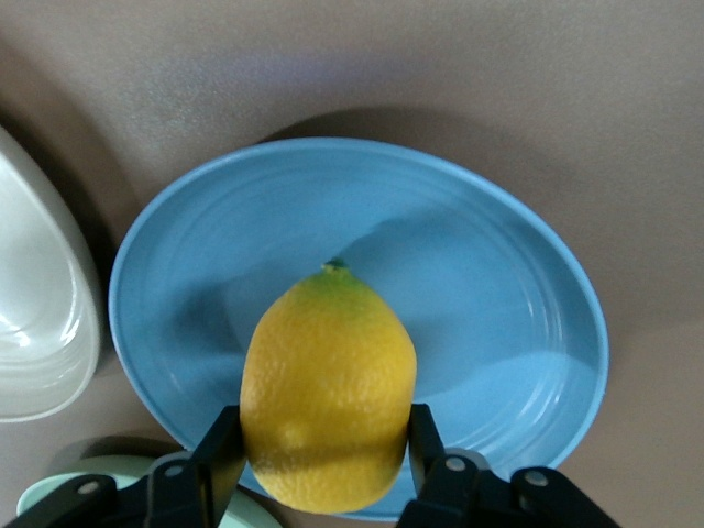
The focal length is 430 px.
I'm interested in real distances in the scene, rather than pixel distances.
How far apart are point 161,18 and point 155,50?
0.44 inches

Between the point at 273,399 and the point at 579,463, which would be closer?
the point at 273,399

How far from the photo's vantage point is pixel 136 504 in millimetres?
105

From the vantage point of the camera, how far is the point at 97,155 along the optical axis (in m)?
0.183

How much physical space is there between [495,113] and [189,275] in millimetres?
144

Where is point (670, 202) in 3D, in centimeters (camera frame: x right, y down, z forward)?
(11.5, -2.3, 15.4)

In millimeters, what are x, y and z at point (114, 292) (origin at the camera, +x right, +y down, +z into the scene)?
(-104, 11, 184)

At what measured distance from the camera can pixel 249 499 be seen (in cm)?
27.4

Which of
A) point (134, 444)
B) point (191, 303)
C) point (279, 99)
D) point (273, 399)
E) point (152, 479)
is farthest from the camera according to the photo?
point (134, 444)

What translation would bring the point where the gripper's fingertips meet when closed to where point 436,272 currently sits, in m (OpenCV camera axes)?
(0.044, -0.057, 0.012)

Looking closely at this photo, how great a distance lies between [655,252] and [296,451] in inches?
5.98

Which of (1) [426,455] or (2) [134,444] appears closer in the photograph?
(1) [426,455]

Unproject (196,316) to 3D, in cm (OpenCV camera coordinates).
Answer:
(-7.7, 2.4, 20.5)

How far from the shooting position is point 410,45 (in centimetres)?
14.2

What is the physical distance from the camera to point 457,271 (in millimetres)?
173

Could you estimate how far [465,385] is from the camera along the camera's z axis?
20.2cm

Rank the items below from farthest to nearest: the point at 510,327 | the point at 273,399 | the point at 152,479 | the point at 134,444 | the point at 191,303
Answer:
the point at 134,444, the point at 191,303, the point at 510,327, the point at 273,399, the point at 152,479

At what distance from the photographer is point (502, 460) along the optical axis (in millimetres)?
206

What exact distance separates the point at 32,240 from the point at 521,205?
0.712ft

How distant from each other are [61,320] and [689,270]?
292 millimetres

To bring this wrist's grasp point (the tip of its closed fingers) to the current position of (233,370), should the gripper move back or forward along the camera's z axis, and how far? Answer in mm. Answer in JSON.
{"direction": "forward", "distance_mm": 59}

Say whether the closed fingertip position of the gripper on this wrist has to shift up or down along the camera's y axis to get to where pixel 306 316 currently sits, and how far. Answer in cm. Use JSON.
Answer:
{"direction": "up", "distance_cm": 4.3}

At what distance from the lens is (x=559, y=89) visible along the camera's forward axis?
14.2 cm

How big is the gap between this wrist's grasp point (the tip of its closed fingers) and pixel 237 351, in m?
0.075

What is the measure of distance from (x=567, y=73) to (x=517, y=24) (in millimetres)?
23

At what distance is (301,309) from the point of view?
142 millimetres

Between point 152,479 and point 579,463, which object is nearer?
point 152,479
